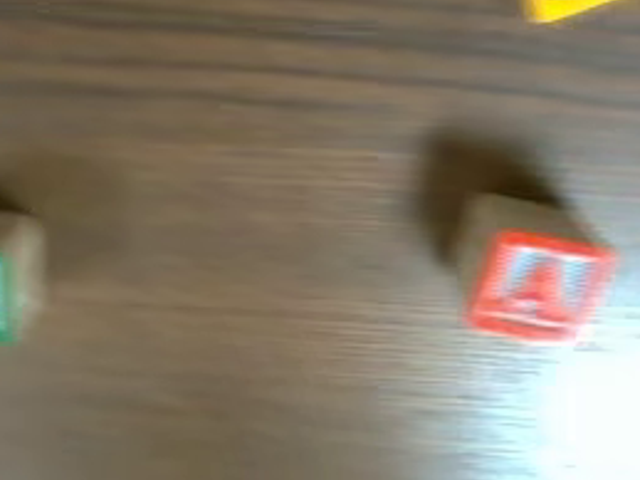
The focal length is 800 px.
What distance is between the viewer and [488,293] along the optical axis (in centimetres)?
22.7

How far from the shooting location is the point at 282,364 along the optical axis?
0.880 ft

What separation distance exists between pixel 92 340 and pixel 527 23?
0.165 m

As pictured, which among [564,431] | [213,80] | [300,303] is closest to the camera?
[213,80]

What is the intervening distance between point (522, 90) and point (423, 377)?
0.317 feet

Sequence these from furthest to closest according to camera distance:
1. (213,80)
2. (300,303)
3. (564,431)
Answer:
(564,431) > (300,303) > (213,80)

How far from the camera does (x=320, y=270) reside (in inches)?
10.08

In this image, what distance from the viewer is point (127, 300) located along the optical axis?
25.8 centimetres

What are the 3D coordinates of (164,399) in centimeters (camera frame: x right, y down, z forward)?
(-5.4, 5.5, 27.2)

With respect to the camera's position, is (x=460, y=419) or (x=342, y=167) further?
(x=460, y=419)

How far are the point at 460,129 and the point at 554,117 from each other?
0.026m

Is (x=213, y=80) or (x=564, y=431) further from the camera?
(x=564, y=431)

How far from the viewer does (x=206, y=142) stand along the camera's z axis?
0.240m

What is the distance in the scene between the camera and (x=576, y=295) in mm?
228

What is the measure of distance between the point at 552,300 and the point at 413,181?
5.2 centimetres

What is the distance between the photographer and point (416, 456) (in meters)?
0.283

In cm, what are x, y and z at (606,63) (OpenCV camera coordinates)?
(7.8, -4.9, 23.6)

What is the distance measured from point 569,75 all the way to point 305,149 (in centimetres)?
7.6

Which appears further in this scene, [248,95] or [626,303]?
[626,303]

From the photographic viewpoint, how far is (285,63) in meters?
0.232

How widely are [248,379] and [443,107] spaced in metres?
0.108

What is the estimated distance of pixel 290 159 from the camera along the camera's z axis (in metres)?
0.243

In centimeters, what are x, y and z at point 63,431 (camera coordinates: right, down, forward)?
(-9.2, 6.9, 27.6)
